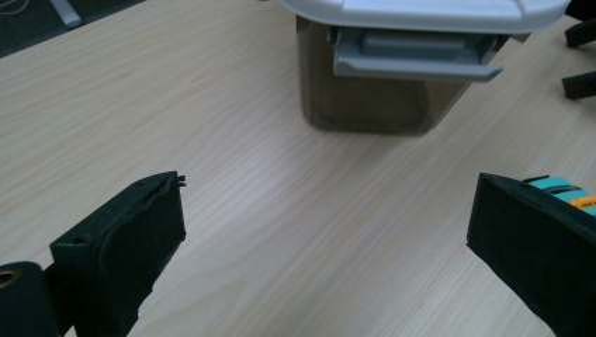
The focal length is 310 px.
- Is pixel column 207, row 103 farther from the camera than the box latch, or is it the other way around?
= pixel column 207, row 103
